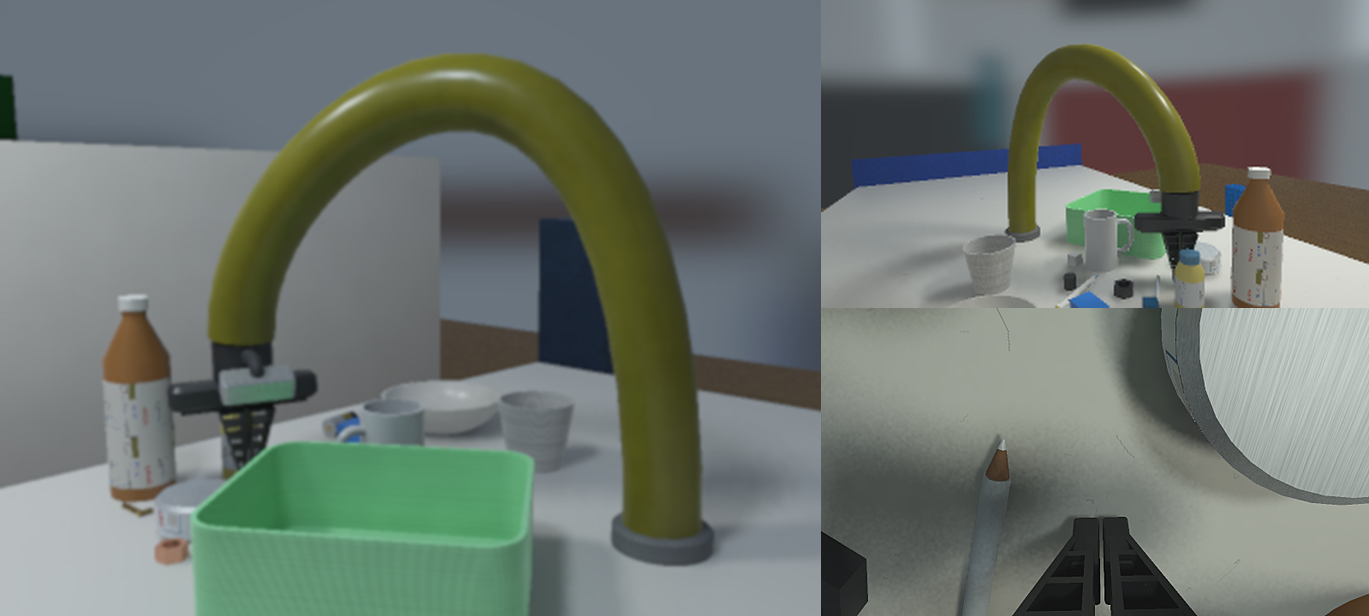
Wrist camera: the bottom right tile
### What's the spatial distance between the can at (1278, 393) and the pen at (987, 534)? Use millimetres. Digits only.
93

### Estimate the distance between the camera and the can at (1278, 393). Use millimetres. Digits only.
92

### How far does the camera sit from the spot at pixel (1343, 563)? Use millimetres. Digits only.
149

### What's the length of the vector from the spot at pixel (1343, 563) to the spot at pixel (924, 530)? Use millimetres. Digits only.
142

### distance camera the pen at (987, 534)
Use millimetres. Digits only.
137

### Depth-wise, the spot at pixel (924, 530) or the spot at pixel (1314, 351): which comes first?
spot at pixel (1314, 351)

